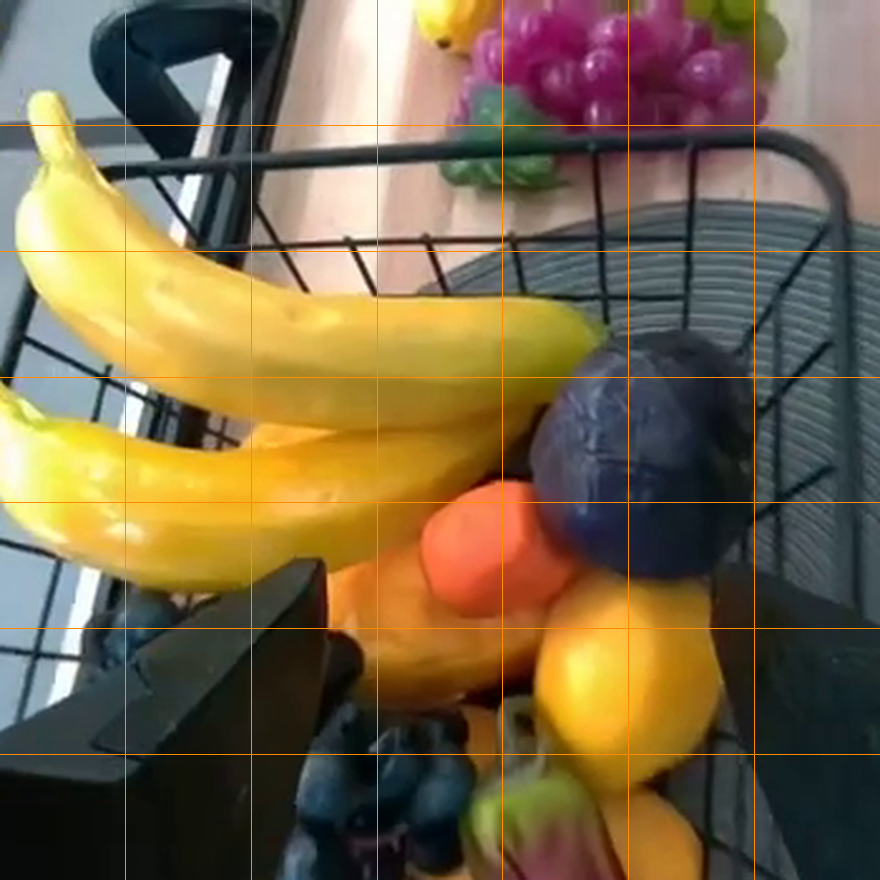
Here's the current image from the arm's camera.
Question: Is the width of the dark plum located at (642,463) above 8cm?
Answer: no

